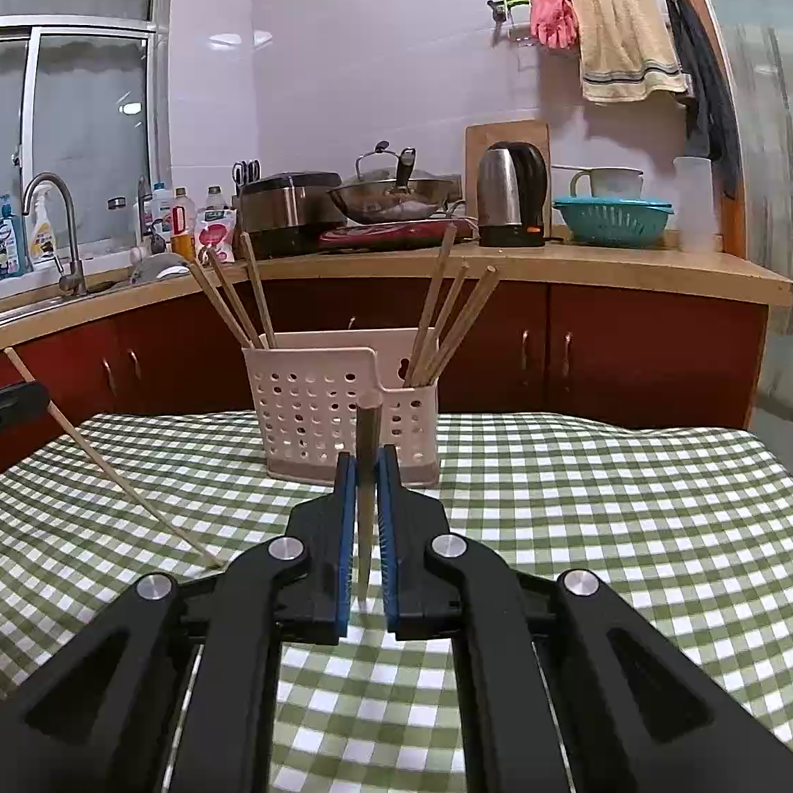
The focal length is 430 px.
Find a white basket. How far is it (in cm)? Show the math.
Position in the image: (309, 383)
Endpoints: (257, 412), (436, 406)
Size in pixels = √((436 - 257)² + (412 - 406)²) = 179 px
Real size ≈ 17.8 cm
Distance = focal length · real size / size in pixels = 430 · 17.8 / 179 = 42.8 cm
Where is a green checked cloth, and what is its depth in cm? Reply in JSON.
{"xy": [694, 525], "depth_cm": 27.0}
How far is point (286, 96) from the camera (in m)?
1.496
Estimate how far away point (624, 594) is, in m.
0.228
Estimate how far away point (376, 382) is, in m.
0.375
